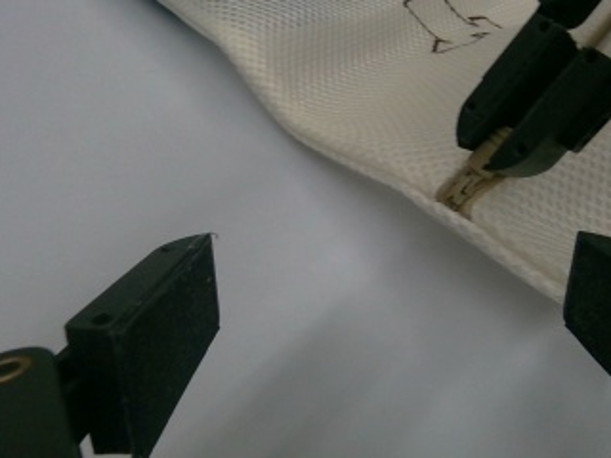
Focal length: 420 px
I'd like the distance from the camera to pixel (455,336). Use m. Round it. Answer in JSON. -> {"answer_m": 0.16}
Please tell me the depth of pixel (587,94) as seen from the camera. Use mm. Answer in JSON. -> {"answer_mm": 118}
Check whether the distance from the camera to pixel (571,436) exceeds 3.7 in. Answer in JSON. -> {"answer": true}
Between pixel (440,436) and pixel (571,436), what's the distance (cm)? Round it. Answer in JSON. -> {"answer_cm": 4}
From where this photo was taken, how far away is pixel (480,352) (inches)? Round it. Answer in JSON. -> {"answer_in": 6}
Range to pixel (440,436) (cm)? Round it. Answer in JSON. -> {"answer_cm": 14}
